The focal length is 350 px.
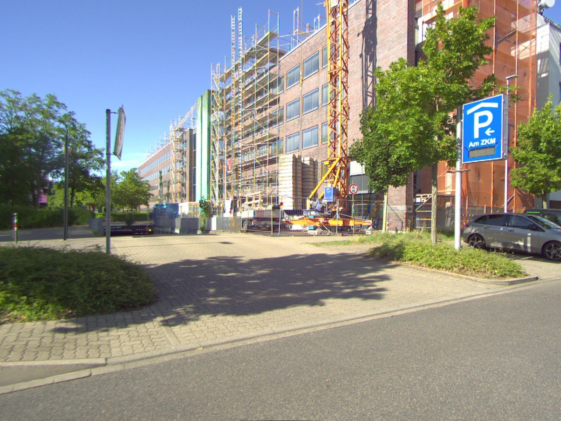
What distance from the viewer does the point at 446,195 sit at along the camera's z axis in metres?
23.4

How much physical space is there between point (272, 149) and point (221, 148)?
10984 millimetres

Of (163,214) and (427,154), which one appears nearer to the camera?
(427,154)

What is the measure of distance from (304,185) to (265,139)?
12122mm

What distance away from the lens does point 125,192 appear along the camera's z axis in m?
62.4

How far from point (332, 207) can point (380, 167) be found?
8.02 m

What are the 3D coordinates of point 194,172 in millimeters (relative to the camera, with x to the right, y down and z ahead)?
(-16654, -7030, 66720)

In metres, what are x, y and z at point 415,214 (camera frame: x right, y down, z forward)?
(10.60, 0.28, 26.92)

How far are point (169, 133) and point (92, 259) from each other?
68276mm

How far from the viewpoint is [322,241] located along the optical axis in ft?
45.1

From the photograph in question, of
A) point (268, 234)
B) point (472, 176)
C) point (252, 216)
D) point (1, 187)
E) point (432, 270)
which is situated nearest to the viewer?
point (432, 270)

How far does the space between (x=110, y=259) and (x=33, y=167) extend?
4911 centimetres

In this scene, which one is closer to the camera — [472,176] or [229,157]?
[472,176]

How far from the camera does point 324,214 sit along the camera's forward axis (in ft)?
72.9

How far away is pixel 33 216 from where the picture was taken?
33.2 m

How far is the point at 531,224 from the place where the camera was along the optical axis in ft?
40.2

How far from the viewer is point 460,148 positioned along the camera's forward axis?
9226 mm

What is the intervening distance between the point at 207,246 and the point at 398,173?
8885 mm

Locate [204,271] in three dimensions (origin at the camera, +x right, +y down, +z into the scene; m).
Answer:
(-1.71, 1.33, 7.85)

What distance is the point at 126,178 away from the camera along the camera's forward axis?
63.2 metres

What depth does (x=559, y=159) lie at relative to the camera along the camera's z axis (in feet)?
46.4

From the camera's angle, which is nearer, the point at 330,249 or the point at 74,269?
the point at 74,269

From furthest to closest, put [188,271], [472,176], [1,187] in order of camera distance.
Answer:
[1,187]
[472,176]
[188,271]
